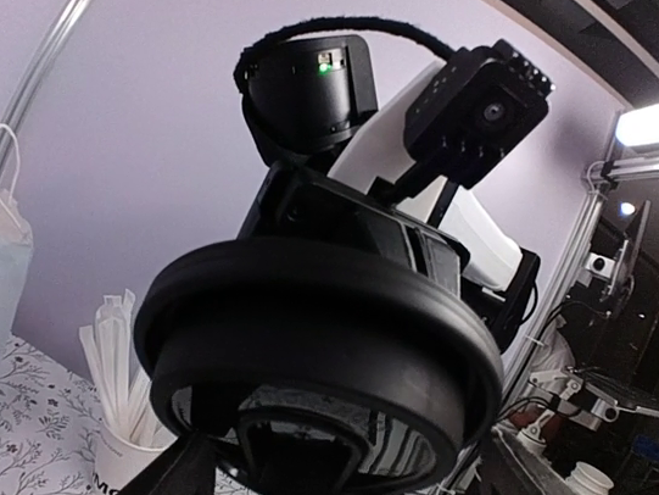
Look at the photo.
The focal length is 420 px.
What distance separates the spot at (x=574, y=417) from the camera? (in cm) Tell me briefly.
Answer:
Close to 67.7 centimetres.
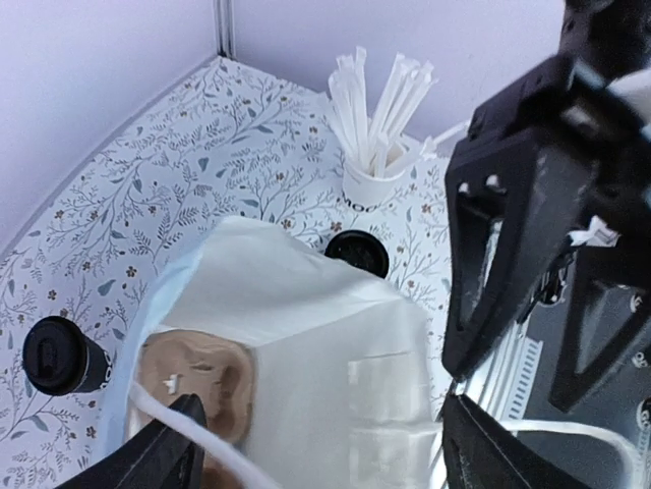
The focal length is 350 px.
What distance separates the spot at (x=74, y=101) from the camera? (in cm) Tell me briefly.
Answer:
Close to 45.8 centimetres.
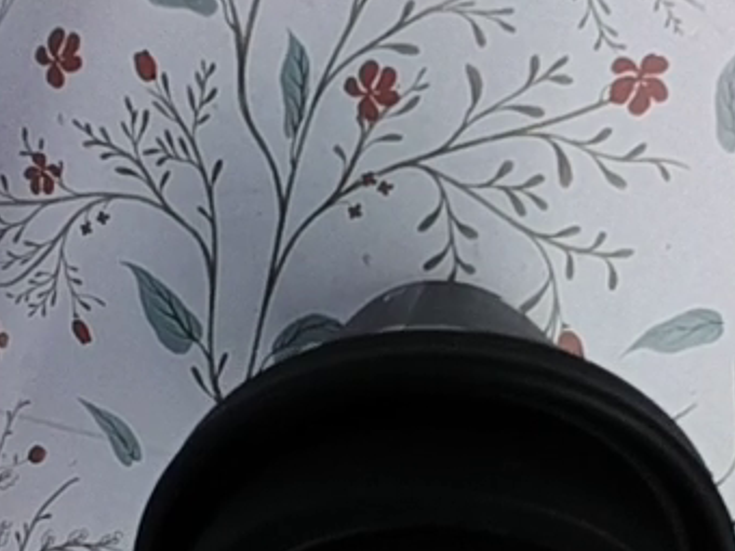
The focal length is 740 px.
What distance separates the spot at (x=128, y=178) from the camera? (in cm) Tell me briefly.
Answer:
Close to 20.9 centimetres.
